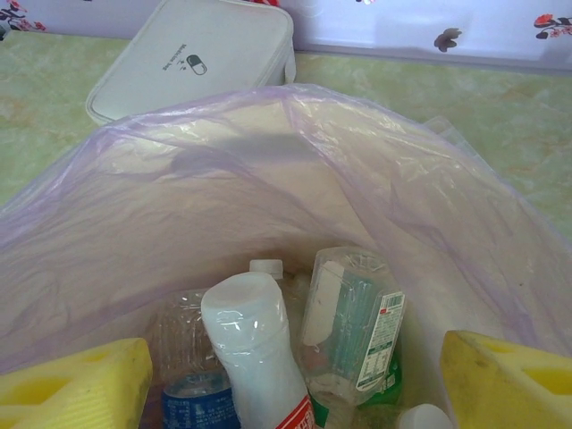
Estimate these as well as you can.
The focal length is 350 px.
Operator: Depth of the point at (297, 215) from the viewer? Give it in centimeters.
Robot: About 26.5 centimeters.
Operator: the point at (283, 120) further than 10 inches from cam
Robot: No.
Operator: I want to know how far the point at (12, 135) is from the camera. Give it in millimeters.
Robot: About 586 millimeters.
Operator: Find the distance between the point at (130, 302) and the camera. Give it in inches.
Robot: About 9.5 inches.
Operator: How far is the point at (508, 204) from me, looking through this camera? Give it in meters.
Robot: About 0.133 meters.
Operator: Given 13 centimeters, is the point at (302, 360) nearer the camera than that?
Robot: No.
